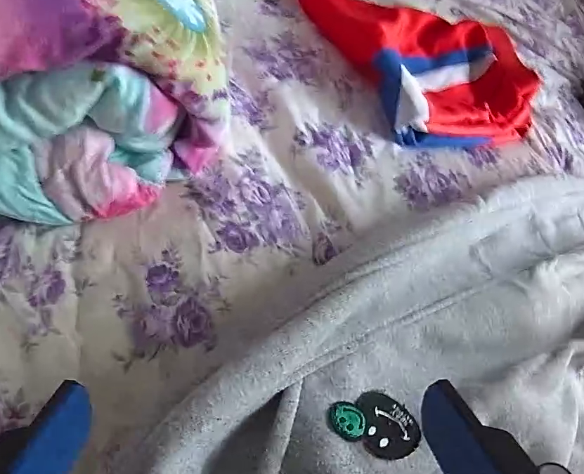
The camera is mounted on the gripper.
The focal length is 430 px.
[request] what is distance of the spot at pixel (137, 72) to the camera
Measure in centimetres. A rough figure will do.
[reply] It's roughly 16 cm from the lens.
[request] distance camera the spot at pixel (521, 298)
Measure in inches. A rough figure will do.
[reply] I'd say 11 in.
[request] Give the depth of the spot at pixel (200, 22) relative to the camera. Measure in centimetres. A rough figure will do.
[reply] Close to 18 cm.
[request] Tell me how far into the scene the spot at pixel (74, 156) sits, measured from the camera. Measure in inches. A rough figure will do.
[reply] That's 7 in.
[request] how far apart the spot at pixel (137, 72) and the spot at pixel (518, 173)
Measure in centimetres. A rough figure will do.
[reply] Approximately 35 cm.
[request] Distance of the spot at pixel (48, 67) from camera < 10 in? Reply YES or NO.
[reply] YES
